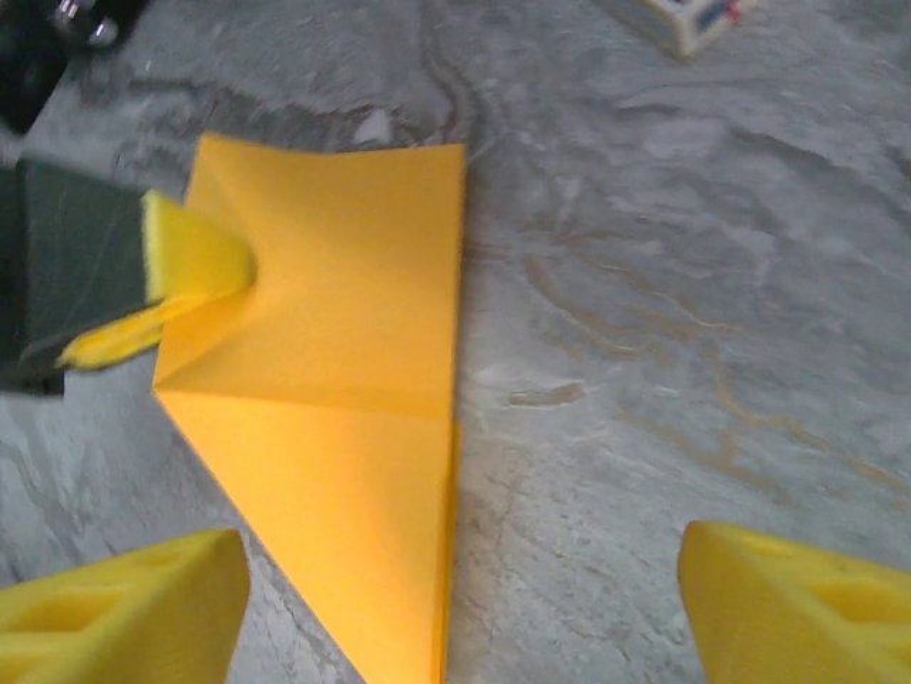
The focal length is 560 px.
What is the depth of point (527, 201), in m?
0.197
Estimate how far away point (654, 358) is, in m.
0.161
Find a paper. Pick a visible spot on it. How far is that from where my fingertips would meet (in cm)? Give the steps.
Where the fingertips would meet: at (463, 553), depth ≈ 9.3 cm
Paper: at (308, 384), depth ≈ 18.1 cm
Ahead = object depth - fingertip depth = 18.1 - 9.3 = 8.8 cm
Right of the fingertips ≈ -5.0 cm
Down from the fingertips ≈ -2.2 cm
Distance = √(ahead² + right² + down²) = √(8.8² + (-5.0)² + (-2.2)²) = 10.4 cm
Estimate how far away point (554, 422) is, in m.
0.170
